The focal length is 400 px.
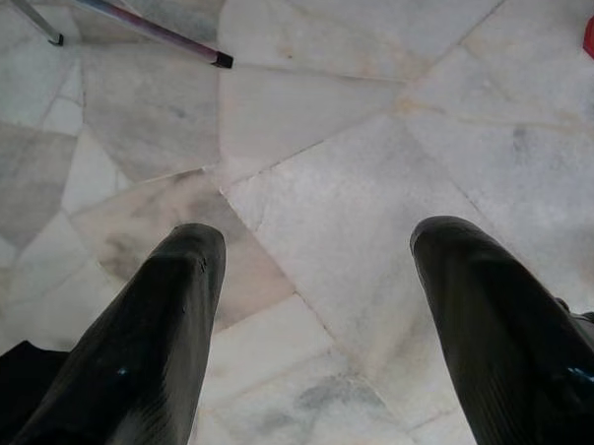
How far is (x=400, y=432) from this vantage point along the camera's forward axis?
27.01 inches

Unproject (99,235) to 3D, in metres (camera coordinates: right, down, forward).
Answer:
(-0.418, 0.028, 0.849)

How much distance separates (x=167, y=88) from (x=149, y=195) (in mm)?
216

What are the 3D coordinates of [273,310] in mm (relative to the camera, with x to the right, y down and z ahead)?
(-42, 162, 739)

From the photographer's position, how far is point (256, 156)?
740mm

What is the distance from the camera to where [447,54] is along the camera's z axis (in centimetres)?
64.8

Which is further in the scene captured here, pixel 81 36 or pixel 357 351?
pixel 81 36

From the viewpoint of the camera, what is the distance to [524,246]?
2.066 ft

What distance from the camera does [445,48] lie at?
0.649 meters

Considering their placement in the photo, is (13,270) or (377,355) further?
(13,270)

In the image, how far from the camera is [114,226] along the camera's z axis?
0.837 m

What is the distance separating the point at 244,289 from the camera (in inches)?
29.67

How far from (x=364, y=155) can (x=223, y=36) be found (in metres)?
0.353

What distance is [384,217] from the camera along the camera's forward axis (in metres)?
0.682

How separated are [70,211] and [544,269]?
0.913 meters

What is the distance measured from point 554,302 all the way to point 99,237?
2.975ft

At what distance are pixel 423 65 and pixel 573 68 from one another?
219mm

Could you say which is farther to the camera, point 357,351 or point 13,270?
point 13,270

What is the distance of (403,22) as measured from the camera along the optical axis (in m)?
0.664

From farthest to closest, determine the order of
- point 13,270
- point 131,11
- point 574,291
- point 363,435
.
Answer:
point 13,270
point 131,11
point 363,435
point 574,291

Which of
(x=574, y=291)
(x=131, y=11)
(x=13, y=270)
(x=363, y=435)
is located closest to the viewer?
(x=574, y=291)

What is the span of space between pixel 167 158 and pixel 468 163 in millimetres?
552

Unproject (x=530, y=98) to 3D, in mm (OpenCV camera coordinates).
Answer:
(363, -192, 621)
